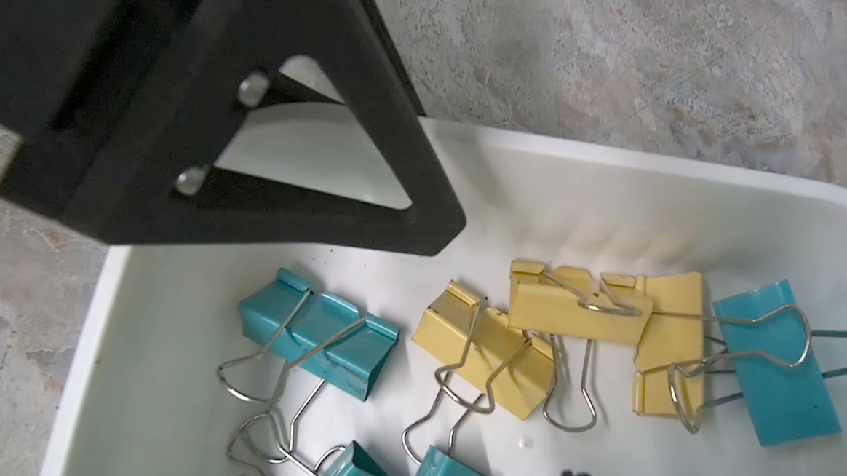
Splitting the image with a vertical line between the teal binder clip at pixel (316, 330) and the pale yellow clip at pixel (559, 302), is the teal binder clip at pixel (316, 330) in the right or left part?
left
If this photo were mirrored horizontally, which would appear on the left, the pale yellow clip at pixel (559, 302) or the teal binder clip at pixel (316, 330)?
the pale yellow clip
